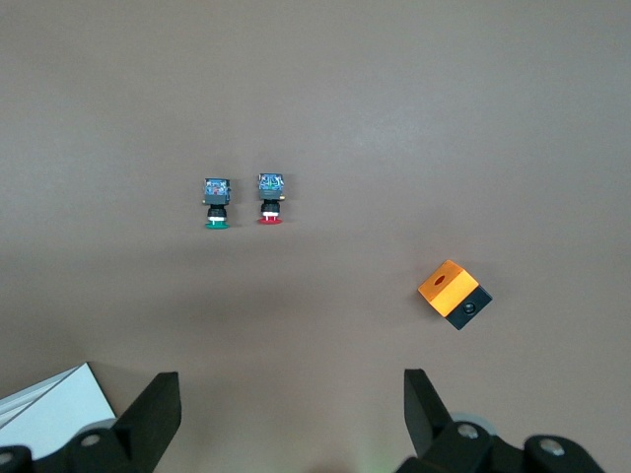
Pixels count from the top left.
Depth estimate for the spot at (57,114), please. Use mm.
611
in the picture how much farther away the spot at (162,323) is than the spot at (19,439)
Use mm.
151
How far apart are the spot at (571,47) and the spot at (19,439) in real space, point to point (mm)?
976
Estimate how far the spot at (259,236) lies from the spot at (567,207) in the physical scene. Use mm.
508
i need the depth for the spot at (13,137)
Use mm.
617
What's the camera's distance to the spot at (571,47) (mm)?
581
